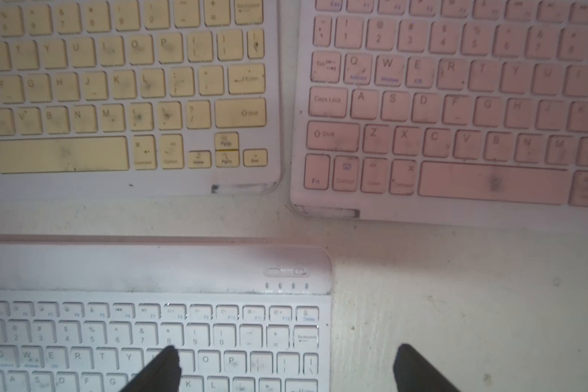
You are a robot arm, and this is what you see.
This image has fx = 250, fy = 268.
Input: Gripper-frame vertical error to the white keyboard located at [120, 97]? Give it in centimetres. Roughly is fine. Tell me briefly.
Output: Moving 8 cm up aligns it.
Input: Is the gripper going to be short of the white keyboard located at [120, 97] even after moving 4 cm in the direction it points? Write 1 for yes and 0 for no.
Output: 1
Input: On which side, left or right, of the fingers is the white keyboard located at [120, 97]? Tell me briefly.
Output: Left, judging by the image.
